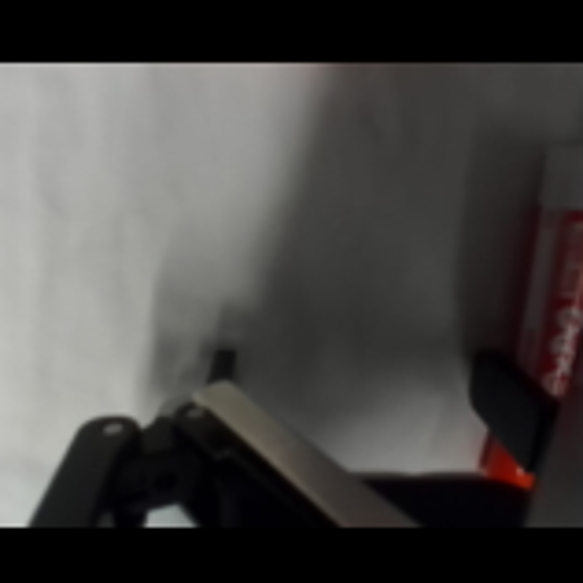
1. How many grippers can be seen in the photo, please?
There is one gripper in the photo.
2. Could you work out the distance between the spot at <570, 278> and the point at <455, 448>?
Approx. 2.8 inches.
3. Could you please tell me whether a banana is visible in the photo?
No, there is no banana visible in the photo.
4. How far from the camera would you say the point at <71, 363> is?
Approx. 6.0 inches.
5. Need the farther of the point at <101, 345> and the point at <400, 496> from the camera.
The point at <101, 345>.
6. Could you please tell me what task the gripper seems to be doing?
Reaching for or gripping an item
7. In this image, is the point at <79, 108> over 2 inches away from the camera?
Yes.
